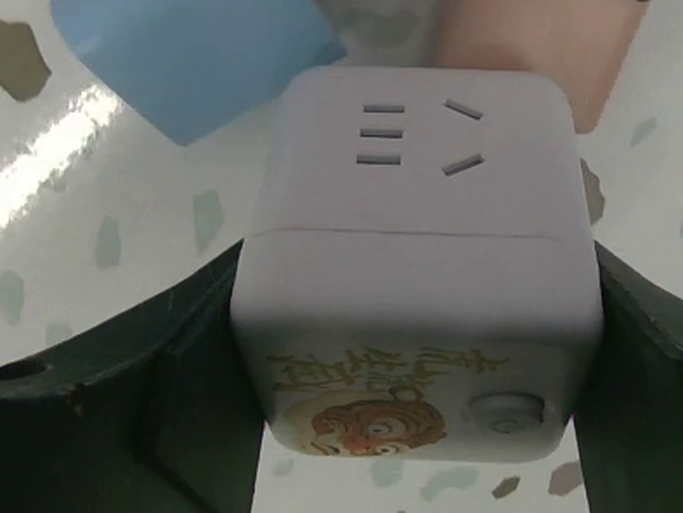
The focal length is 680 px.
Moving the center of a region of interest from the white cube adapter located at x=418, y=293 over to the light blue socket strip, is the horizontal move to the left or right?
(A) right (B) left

B

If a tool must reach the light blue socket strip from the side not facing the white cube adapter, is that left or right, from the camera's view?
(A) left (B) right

A

